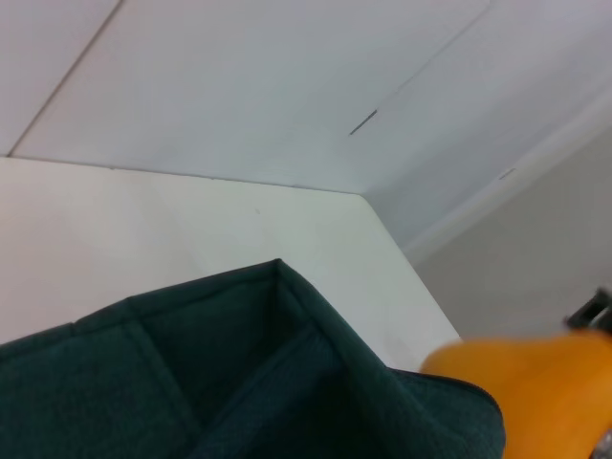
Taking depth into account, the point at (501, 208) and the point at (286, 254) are 969 mm apart.
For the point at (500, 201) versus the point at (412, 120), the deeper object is the point at (500, 201).
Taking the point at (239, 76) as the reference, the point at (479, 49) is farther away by 185 mm.
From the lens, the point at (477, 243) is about 1478 mm away.
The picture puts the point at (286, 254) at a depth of 623 mm.
